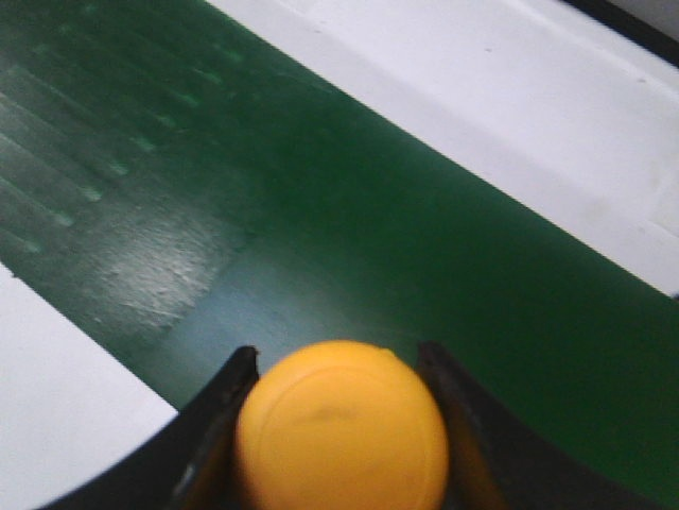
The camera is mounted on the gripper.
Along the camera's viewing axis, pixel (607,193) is 30.8 cm out.
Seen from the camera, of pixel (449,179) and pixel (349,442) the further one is pixel (449,179).
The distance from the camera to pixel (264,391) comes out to 9.4 cm.
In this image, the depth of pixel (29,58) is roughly 24.6 cm.
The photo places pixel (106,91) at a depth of 24.1 cm.
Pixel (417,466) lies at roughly 8.8 cm from the camera.
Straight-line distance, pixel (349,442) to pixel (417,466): 1.2 cm.
